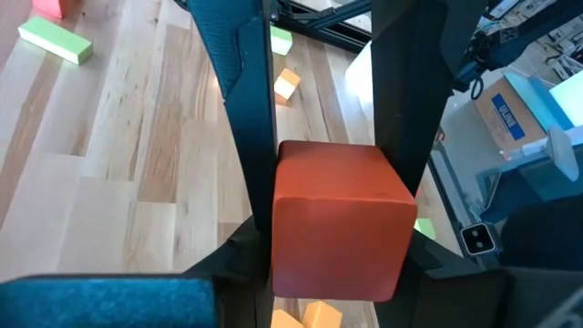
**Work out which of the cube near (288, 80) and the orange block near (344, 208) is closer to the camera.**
the orange block

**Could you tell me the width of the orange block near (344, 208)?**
approximately 1.2 inches

